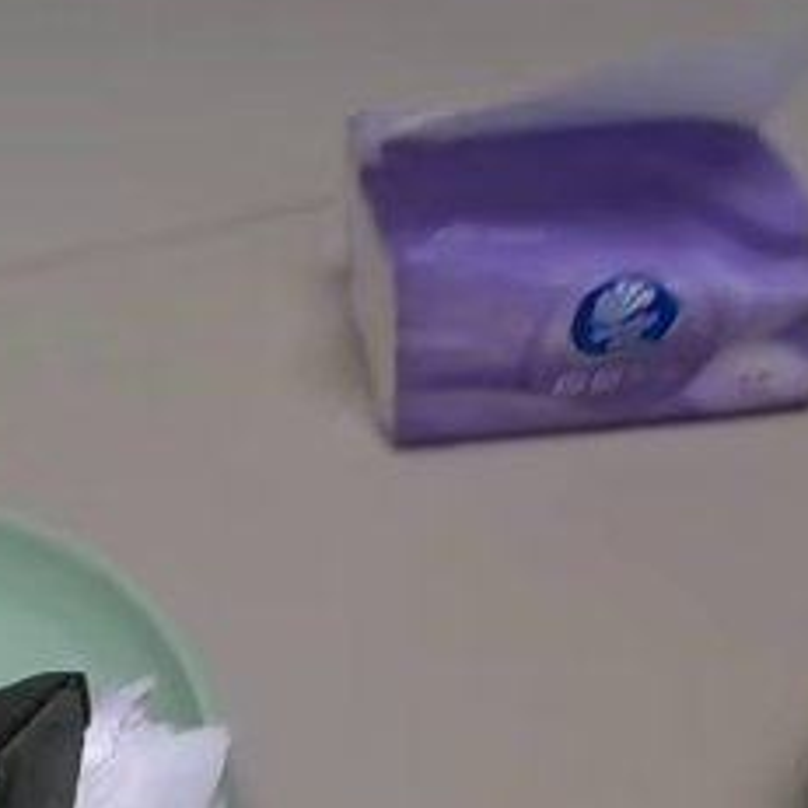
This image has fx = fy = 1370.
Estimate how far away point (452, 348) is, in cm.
34.1
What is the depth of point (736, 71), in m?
0.366
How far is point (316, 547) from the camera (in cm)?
32.8
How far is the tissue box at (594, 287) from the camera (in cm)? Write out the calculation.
Real size: about 8.8 cm
Opposite edges: (566, 86), (614, 425)
Size in the image = sqrt((614 - 566)^2 + (425 - 86)^2) = 342 px
Distance = focal length * real size / size in the image = 1370 * 8.8 / 342 = 35.3 cm
